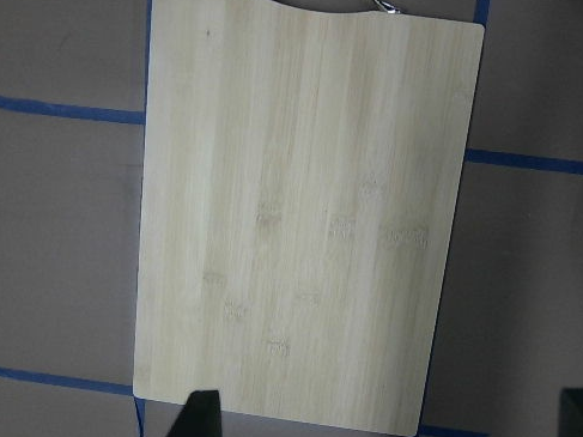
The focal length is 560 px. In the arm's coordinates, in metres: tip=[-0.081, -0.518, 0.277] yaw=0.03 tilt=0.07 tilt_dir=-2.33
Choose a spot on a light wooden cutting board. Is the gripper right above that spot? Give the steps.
Light wooden cutting board: at (305, 141)
Going straight down, the gripper lands at: (378, 220)
Offset right in the image ≈ -0.054 m
Offset up in the image ≈ 0.063 m
Image right, in the arm's axes = (cos(yaw), sin(yaw)) = (cos(0.03), sin(0.03)) = (1.000, 0.030)
Image up, in the arm's axes = (-sin(yaw), cos(yaw)) = (-0.030, 1.000)
Move = offset right * image right + offset up * image up = -0.054 * (1.000, 0.030) + 0.063 * (-0.030, 1.000) = (-0.056, 0.061) m
Goal = tip + move = (-0.081, -0.518) + (-0.056, 0.061) = (-0.137, -0.457) m
Length of the move = sqrt((-0.056)^2 + 0.061^2) = 0.083 m
Lined up (within 0.02 m)? 0.083 >= 0.02, so no
